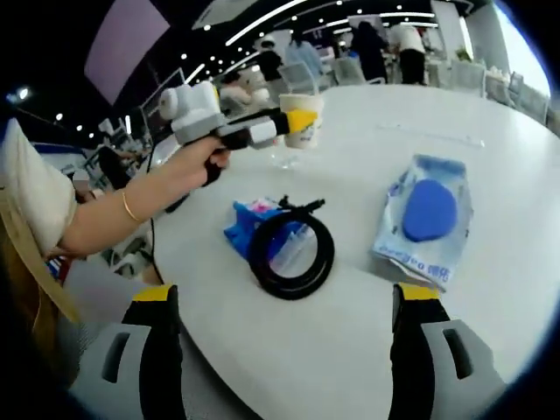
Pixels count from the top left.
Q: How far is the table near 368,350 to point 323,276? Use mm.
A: 97 millimeters
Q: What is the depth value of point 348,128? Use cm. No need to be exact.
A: 45 centimeters
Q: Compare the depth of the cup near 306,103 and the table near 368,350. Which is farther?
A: the cup
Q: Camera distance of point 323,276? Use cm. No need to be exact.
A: 19 centimeters
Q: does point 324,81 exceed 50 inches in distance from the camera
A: yes
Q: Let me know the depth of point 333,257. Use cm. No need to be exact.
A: 20 centimeters
